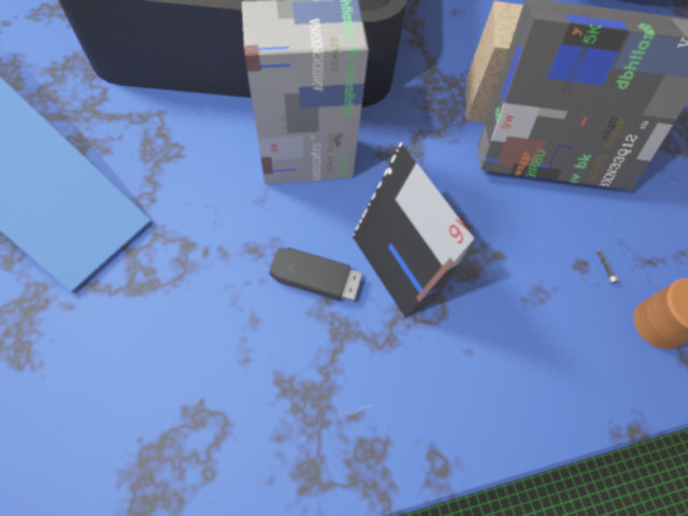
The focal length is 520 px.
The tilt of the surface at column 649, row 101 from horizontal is 72 degrees.
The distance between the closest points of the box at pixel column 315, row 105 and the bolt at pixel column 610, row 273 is 14.3 cm.
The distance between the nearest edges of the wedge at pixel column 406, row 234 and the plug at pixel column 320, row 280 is 0.9 cm.
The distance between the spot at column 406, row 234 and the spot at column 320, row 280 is 5.1 cm.
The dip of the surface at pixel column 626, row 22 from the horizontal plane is 18 degrees.
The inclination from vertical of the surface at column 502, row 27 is 90 degrees.
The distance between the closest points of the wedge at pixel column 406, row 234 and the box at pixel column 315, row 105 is 3.3 cm.
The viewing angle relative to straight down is 26 degrees.
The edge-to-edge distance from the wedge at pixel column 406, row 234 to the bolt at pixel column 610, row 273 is 9.6 cm.
